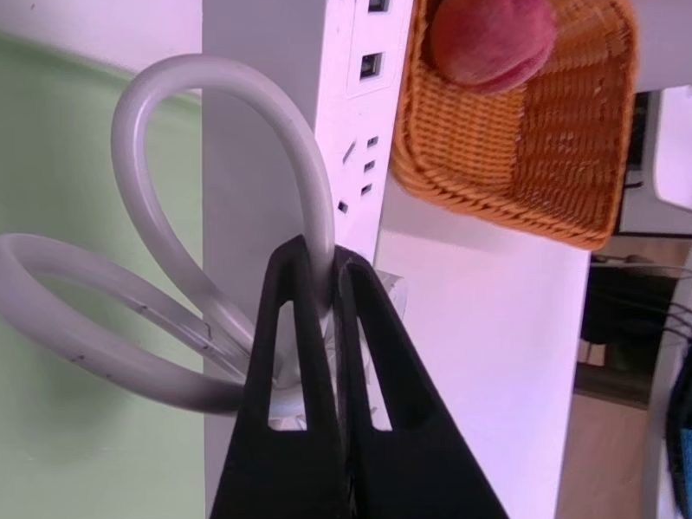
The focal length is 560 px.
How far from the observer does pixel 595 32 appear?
47.0 centimetres

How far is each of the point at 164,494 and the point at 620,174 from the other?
410 millimetres

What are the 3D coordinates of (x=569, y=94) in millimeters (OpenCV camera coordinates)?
(185, -138, 500)

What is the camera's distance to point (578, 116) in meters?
0.494

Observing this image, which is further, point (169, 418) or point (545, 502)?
point (545, 502)

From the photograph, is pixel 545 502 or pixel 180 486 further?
pixel 545 502

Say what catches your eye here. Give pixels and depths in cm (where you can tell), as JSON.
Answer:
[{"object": "power strip", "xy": [281, 92]}, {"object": "pinkish-red peach", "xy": [492, 32], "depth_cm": 36.0}]

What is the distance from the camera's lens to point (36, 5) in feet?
0.742

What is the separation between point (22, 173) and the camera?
0.223 m

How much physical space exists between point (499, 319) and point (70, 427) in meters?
0.410

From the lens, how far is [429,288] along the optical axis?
18.07 inches

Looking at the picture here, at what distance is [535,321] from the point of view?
60.8 centimetres

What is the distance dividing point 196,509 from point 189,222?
0.524 ft

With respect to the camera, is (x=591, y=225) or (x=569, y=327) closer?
(x=591, y=225)

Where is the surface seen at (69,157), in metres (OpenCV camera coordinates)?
(-0.124, -0.046, 0.237)

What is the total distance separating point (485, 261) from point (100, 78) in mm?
373

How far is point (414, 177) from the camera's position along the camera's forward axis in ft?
0.995

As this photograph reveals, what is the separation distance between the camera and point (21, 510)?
22.8 centimetres
